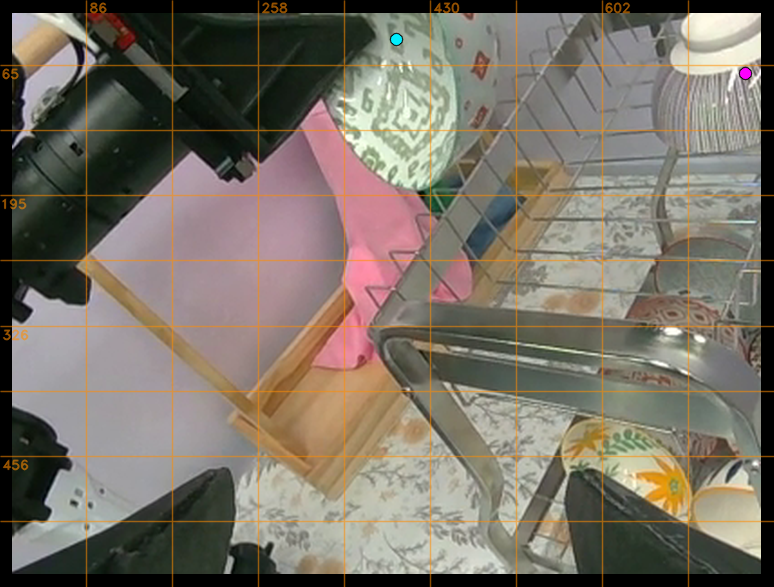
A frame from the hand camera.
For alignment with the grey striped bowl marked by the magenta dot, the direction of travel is right.
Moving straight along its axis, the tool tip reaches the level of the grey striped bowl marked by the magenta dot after 30.4 cm.
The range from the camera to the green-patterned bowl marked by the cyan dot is 34.4 cm.
